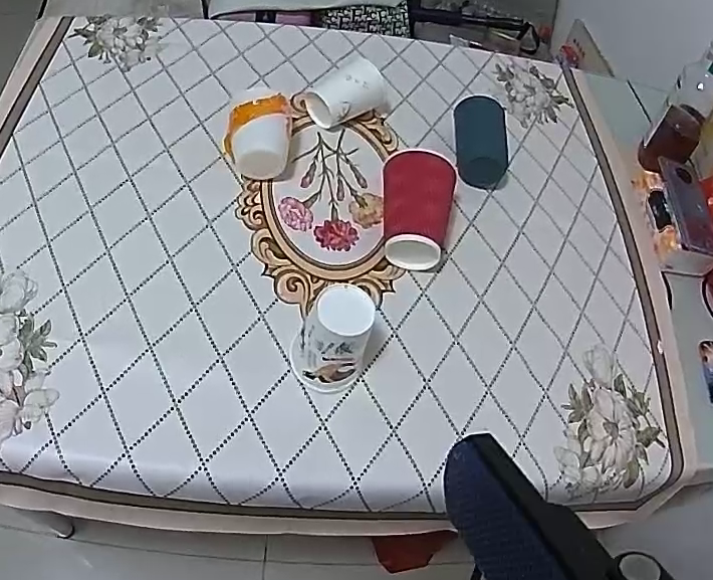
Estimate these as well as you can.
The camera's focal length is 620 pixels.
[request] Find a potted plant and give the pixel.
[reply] I don't see a potted plant.
